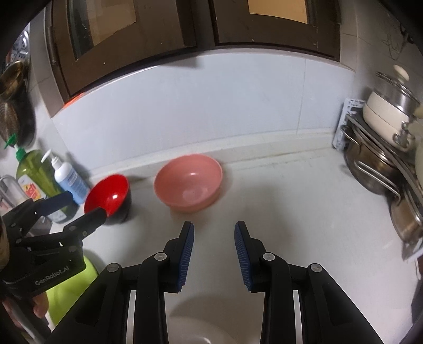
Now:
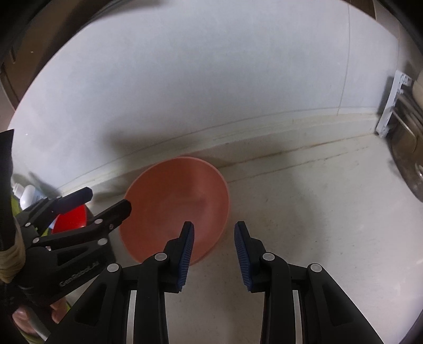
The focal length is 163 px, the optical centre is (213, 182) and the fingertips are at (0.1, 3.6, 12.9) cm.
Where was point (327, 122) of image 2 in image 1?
[288, 138]
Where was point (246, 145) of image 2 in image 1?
[233, 151]
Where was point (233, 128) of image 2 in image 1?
[225, 140]
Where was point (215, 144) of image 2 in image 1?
[213, 149]
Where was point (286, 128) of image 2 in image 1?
[259, 142]
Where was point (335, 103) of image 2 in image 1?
[294, 126]
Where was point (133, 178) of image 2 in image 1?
[159, 166]
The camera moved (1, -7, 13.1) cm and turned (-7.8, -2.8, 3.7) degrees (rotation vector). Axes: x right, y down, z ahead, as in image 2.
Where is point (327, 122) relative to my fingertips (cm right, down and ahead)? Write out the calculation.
In image 1: (288, 138)
Lens distortion: too large to triangulate
Depth by eye ~ 19.8 cm
Right of the camera ~ 17.8 cm
Down from the camera ~ -9.4 cm
From the fingertips = (right, down, depth) - fingertips = (17.8, -9.4, 19.8) - (0.1, 3.6, 12.9) = (17.7, -13.0, 6.9) cm
Would the fingertips close on that exact spot? no
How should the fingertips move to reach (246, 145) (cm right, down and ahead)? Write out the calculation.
In image 1: (233, 151)
Lens distortion: too large to triangulate
Depth by eye ~ 21.6 cm
Right of the camera ~ 4.5 cm
Down from the camera ~ -5.1 cm
From the fingertips = (right, down, depth) - fingertips = (4.5, -5.1, 21.6) - (0.1, 3.6, 12.9) = (4.4, -8.7, 8.7) cm
Would the fingertips close on that exact spot? no
